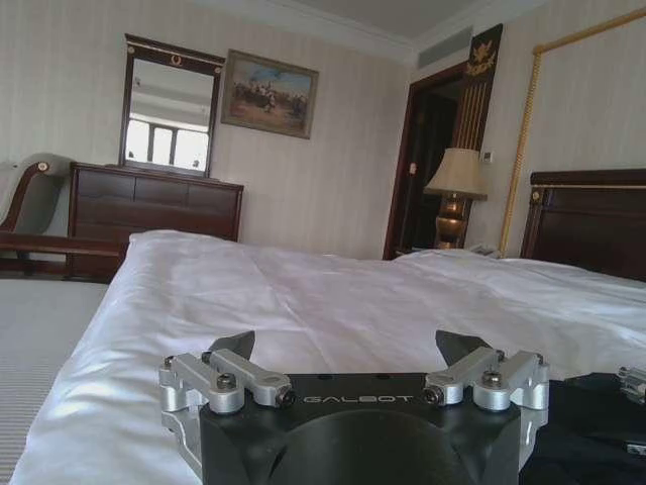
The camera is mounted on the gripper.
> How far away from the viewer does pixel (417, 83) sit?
3797 mm
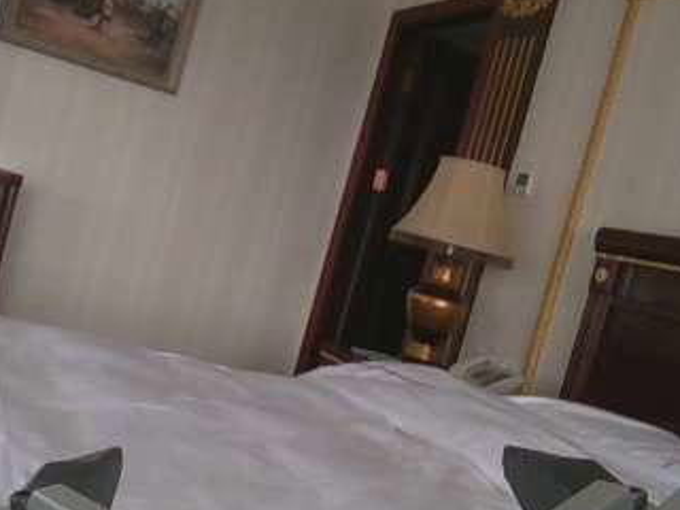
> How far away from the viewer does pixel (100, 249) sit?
3668 mm
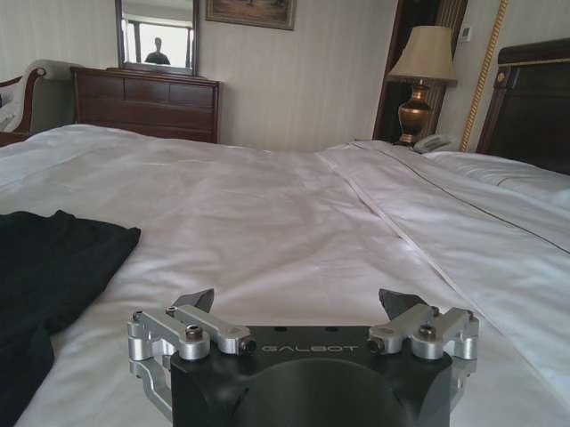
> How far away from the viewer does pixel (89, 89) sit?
2800 mm
